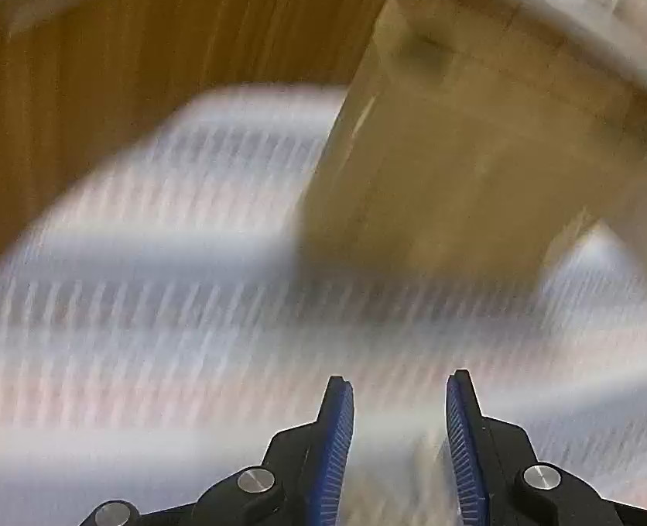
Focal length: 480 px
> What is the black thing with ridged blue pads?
It is a gripper with two fingers.
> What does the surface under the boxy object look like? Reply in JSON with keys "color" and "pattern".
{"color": "whitish with grey and pale pink", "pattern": "striped"}
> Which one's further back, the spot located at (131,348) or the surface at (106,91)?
surface at (106,91)
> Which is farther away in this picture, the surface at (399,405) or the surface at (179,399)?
surface at (399,405)
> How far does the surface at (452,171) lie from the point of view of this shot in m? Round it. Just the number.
0.23
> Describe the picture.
A blurry view past two gripper fingers shows a brown, boxy object on a pale striped surface, with a brown wood-like area in the upper left.
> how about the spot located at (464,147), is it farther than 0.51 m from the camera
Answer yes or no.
no
